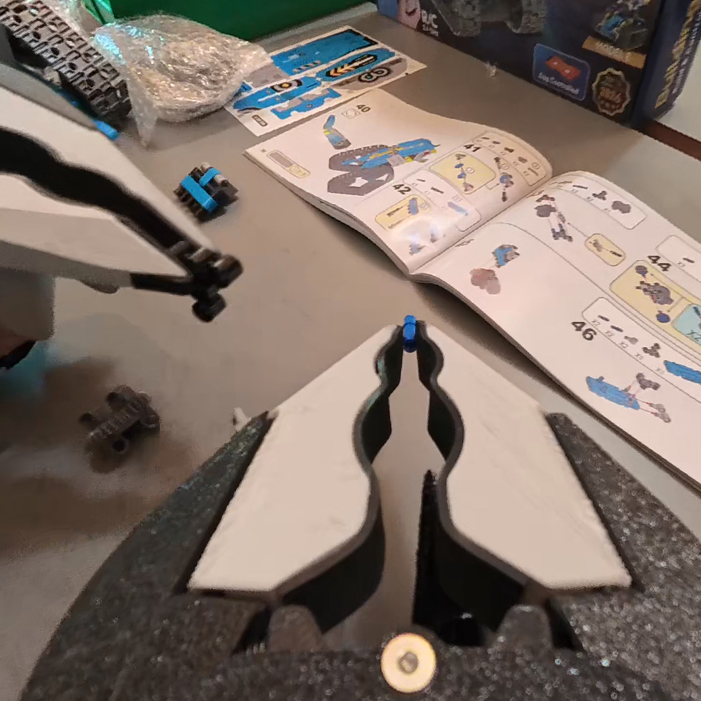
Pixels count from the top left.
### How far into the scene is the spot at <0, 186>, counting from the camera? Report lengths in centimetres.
About 13.9 centimetres.

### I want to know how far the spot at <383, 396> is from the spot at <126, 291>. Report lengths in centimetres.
About 23.0 centimetres.

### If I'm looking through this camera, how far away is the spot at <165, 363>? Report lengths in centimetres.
About 24.6 centimetres.

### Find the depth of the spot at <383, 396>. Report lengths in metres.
About 0.103 metres.

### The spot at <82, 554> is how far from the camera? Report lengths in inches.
About 7.5 inches.

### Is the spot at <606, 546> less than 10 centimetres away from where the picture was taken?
Yes.

